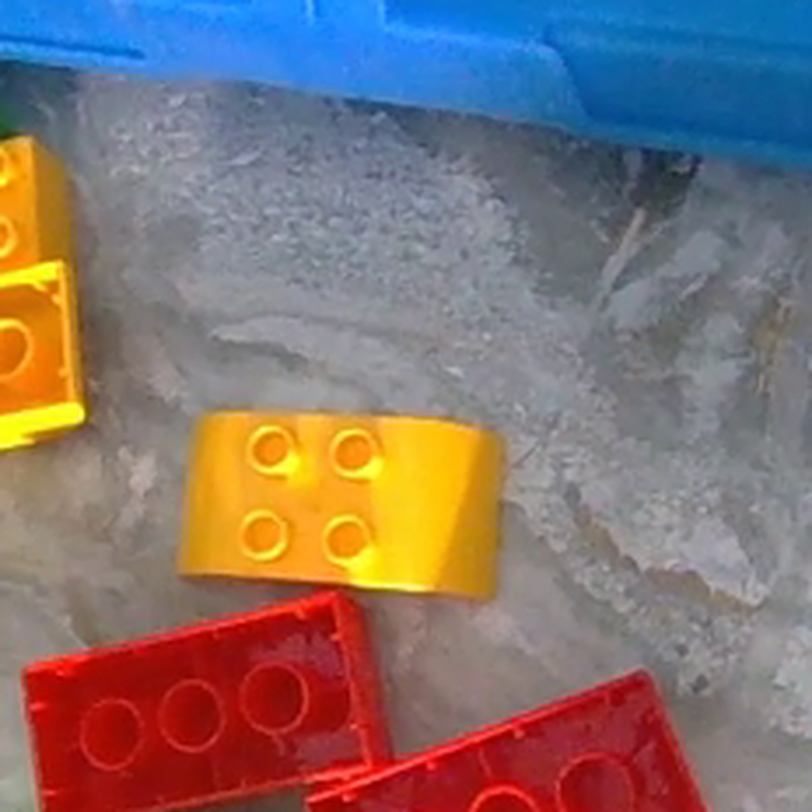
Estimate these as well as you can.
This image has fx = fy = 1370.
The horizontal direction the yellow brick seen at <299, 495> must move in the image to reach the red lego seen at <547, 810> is right.
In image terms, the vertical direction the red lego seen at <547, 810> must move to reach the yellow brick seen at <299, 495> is up.
